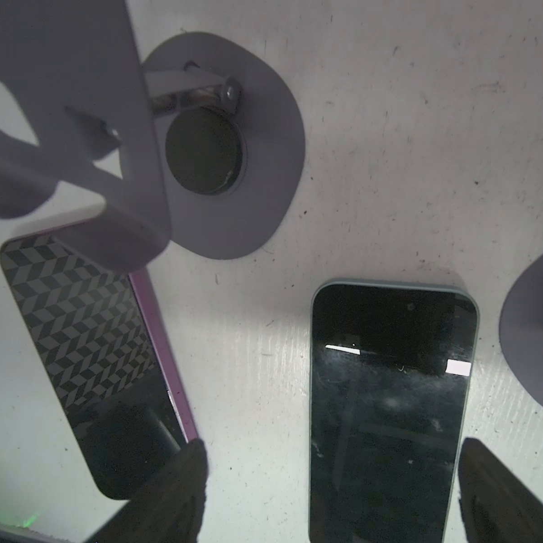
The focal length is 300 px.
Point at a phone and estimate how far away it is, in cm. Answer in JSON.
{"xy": [393, 334], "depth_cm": 14.2}
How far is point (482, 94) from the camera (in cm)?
11.9
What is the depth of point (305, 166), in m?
0.133
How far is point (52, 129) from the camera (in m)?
0.068
